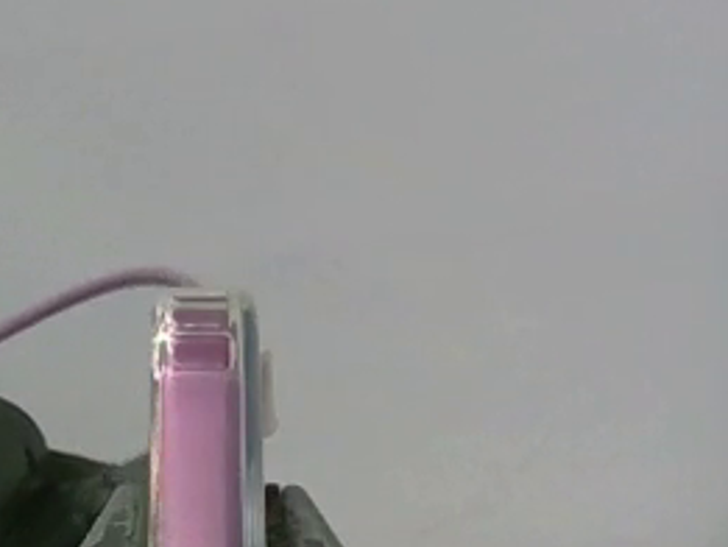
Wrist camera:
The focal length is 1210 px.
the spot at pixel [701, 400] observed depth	1020 mm
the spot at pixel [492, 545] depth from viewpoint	1001 mm
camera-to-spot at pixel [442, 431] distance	954 mm
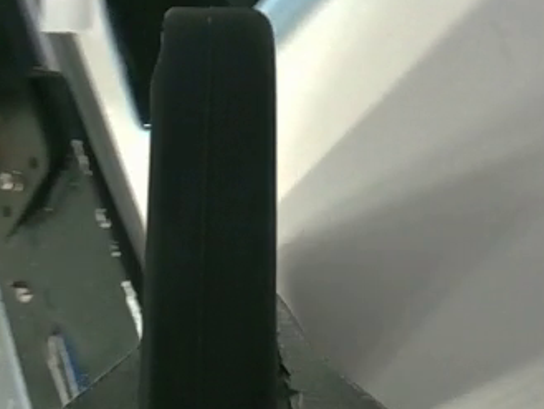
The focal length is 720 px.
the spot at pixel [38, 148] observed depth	311 mm
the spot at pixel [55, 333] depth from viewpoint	316 mm
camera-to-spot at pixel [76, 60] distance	308 mm
